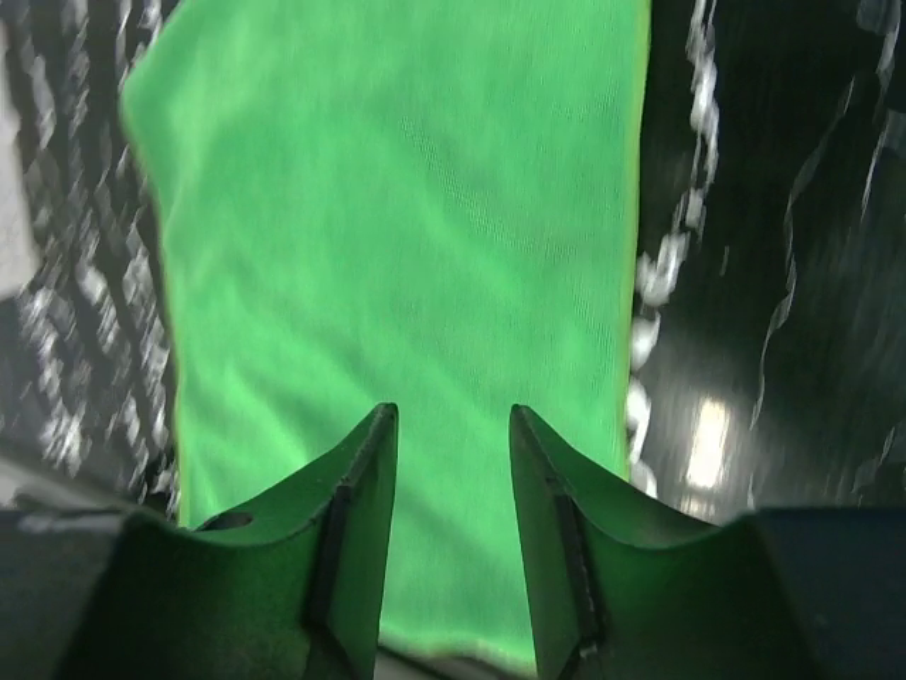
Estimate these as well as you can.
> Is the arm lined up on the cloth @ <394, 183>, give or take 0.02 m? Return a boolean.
false
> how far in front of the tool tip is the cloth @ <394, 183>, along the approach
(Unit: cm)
About 15.0 cm.
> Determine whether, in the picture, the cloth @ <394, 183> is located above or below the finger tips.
Above.
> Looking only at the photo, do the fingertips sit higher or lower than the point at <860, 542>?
Higher.
